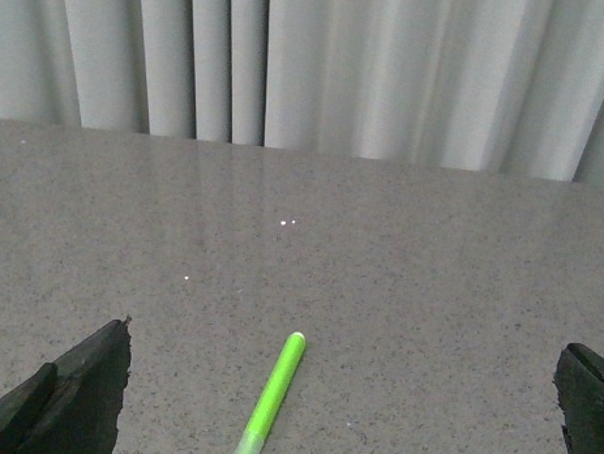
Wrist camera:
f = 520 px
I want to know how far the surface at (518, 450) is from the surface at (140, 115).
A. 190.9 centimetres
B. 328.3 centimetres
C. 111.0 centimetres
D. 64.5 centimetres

D. 64.5 centimetres

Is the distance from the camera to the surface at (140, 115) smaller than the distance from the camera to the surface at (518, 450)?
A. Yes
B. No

B. No

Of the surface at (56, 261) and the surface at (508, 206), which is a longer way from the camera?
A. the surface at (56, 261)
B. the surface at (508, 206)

B. the surface at (508, 206)

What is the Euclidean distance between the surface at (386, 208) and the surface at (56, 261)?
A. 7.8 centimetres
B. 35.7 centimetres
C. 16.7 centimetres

B. 35.7 centimetres

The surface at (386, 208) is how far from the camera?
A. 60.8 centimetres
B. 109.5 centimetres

A. 60.8 centimetres

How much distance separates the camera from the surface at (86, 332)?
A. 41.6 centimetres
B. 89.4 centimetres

A. 41.6 centimetres

